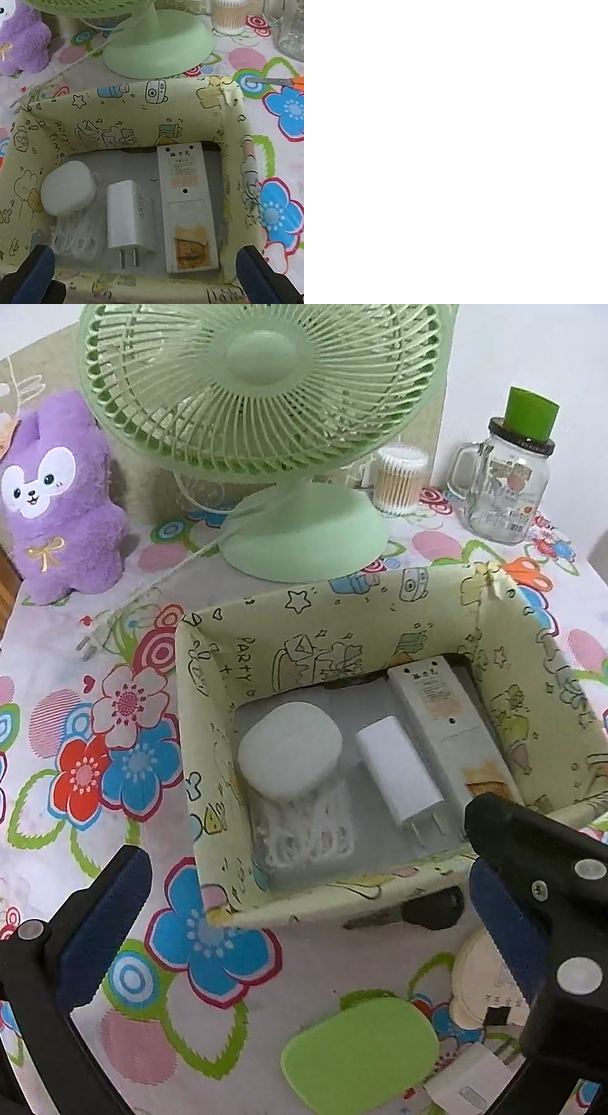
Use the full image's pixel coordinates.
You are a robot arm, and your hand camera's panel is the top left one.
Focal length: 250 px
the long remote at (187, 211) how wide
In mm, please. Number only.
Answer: 43
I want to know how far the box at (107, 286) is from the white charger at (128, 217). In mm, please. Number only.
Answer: 69
